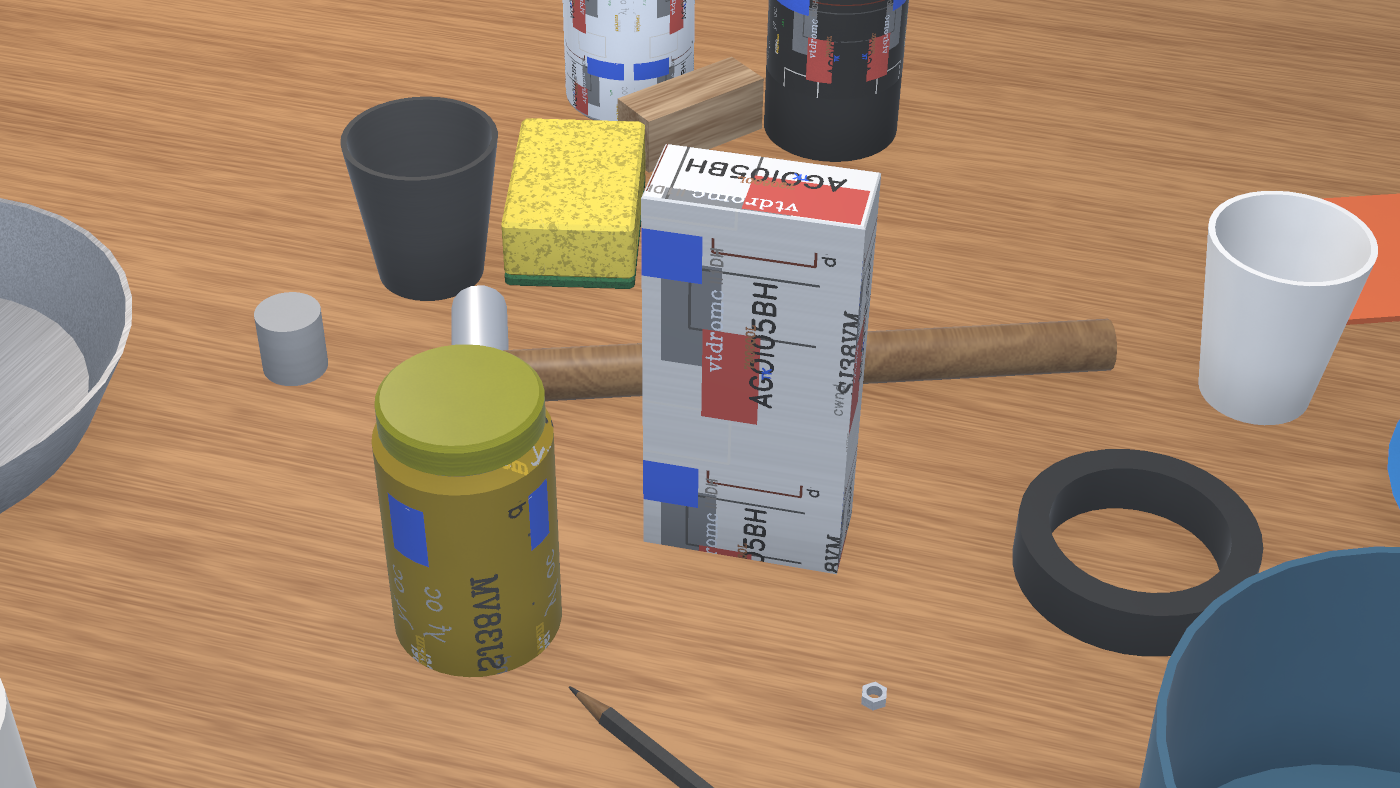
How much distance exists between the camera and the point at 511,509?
723mm

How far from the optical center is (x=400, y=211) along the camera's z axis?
929 millimetres

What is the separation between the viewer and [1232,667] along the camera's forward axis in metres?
0.691

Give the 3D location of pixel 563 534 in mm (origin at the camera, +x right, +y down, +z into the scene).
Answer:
(-60, 61, 845)

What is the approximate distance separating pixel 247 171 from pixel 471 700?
0.411 m

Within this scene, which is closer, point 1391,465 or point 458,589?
point 458,589

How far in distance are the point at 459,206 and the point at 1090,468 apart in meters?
0.324

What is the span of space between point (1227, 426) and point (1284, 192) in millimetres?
112

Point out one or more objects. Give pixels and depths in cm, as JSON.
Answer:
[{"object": "box", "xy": [754, 353], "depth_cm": 76.1}, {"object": "jar", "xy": [468, 509], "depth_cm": 71.4}]

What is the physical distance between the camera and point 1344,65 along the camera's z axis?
1.166m

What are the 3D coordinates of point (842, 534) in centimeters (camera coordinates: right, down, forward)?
(6.1, 6.0, 82.4)

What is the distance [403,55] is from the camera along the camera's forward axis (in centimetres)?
116.1

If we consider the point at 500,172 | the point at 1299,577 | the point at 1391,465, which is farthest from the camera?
the point at 500,172

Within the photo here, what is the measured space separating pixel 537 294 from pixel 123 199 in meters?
0.241

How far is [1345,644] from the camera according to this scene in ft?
2.315

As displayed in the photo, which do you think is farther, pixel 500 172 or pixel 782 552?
pixel 500 172

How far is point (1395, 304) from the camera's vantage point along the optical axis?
3.202ft

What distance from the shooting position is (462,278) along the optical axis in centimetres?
97.1
